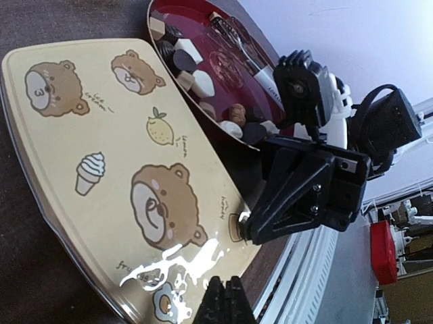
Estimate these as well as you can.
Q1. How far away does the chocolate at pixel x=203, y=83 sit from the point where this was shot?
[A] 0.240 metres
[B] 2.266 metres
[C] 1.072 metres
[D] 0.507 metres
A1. A

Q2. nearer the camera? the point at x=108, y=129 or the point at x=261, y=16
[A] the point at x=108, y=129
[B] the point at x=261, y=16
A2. A

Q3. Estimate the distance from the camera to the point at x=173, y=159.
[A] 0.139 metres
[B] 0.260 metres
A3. A

